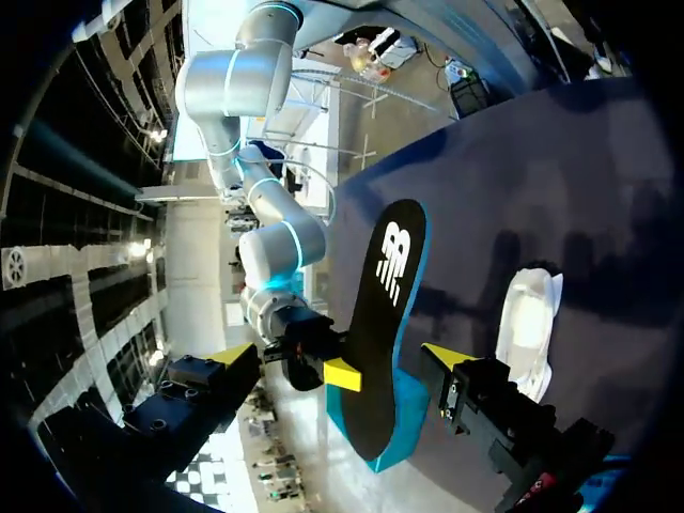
[request] Estimate depth: pixel (170, 331).
[reply] ~6.28 m
[request] Farther one, pixel (362, 100) or pixel (500, 157)?
[reply] pixel (362, 100)
[request] How far does the camera sit from pixel (184, 275)?
[reply] ~6.44 m
[request] Relative to the camera, is pixel (174, 288) nearer than pixel (383, 426)? Yes or no?
[reply] no
[request] Let me check the distance from pixel (383, 426) to pixel (362, 100).
[reply] ~2.82 m
[request] Distance of pixel (173, 274) relative to pixel (184, 275)?
[reply] ~0.42 m
[request] Estimate the distance from the camera to pixel (173, 274).
[reply] ~6.25 m
[request] need distance pixel (500, 157) to pixel (174, 288)
[reply] ~8.59 m
